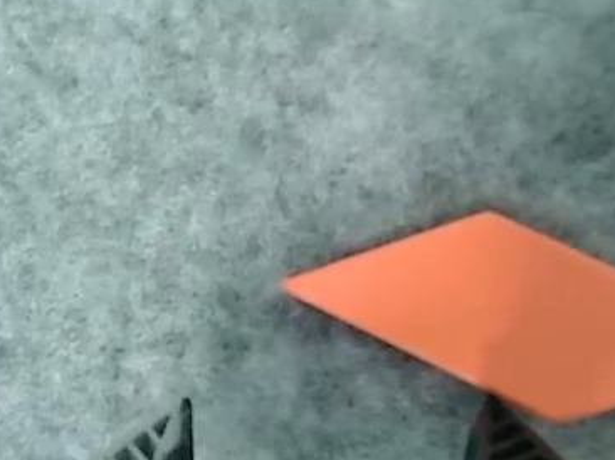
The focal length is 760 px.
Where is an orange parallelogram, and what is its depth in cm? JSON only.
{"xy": [530, 319], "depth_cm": 11.7}
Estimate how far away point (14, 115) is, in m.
0.13
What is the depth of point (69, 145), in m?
0.13
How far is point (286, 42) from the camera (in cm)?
12.4
